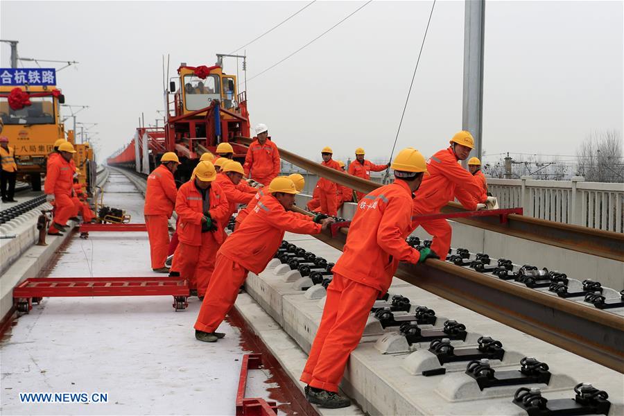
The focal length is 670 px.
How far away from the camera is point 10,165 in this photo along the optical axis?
57.7 ft

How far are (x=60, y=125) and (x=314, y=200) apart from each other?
9.45m

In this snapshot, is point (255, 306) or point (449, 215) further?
point (255, 306)

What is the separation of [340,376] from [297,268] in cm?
336

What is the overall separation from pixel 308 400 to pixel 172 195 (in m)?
5.66

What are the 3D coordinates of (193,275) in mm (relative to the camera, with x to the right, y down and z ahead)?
(-1493, 854, 8500)

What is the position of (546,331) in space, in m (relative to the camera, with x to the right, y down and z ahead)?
(1.30, 0.69, 3.75)

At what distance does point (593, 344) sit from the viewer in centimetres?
347

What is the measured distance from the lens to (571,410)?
3.53 metres

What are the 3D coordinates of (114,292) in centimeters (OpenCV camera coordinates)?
(-217, 93, 741)

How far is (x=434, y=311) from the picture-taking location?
573 centimetres

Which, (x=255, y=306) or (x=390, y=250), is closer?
(x=390, y=250)

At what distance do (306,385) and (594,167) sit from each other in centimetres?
1419

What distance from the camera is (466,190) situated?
25.0ft

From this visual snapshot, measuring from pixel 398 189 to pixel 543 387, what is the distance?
5.00 feet

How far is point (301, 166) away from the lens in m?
11.3

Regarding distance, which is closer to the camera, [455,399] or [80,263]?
[455,399]

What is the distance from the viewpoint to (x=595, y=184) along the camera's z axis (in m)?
8.63

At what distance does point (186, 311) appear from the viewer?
7.82 metres

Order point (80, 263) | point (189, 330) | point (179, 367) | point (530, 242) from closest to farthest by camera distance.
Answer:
point (179, 367) → point (189, 330) → point (530, 242) → point (80, 263)

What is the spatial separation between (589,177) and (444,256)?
11.5 meters

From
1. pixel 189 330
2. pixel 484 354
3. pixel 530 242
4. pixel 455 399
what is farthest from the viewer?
pixel 530 242

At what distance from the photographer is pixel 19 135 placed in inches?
803
